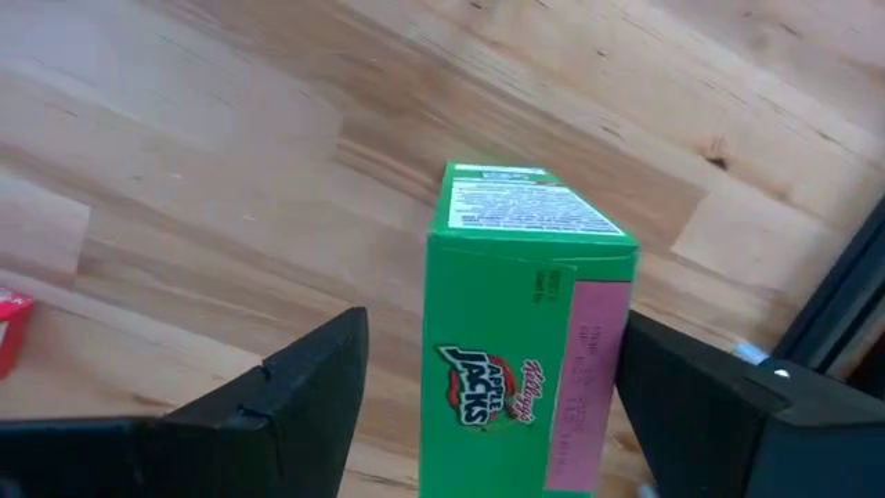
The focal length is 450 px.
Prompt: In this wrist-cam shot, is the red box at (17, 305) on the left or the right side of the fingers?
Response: Left!

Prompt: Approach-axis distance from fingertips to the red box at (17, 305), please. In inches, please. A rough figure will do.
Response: 3 in more.

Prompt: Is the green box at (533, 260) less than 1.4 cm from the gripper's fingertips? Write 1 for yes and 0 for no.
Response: 0

